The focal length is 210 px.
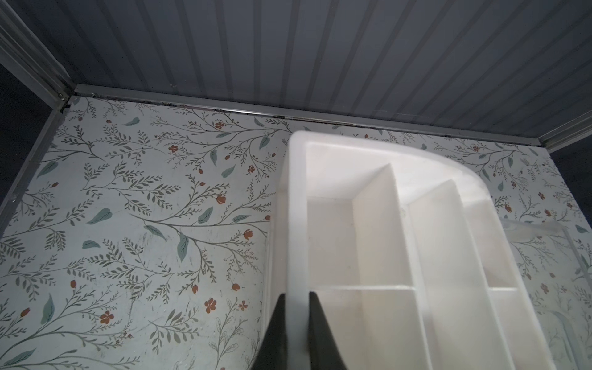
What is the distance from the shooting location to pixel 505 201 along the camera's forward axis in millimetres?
460

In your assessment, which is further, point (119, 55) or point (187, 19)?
point (119, 55)

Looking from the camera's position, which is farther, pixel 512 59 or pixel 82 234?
pixel 512 59

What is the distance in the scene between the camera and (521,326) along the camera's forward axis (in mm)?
130

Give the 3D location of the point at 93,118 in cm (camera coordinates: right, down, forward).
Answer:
(-36.3, -10.8, 37.0)

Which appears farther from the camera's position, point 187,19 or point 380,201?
point 187,19

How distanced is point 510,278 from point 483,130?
1.935ft

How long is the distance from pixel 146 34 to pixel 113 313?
396mm

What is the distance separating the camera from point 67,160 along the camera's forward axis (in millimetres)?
336

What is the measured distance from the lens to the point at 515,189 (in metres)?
0.479

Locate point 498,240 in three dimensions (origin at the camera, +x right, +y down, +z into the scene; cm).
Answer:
(14.4, 3.8, 14.7)

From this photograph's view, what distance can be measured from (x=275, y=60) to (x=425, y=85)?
1.032 feet

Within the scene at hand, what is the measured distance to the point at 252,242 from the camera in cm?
33.7

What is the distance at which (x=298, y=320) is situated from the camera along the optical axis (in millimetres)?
79

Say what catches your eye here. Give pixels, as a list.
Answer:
- organizer (378, 230)

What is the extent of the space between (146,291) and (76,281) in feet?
0.296

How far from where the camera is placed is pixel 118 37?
34.4 cm

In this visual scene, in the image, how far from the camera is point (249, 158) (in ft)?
1.291
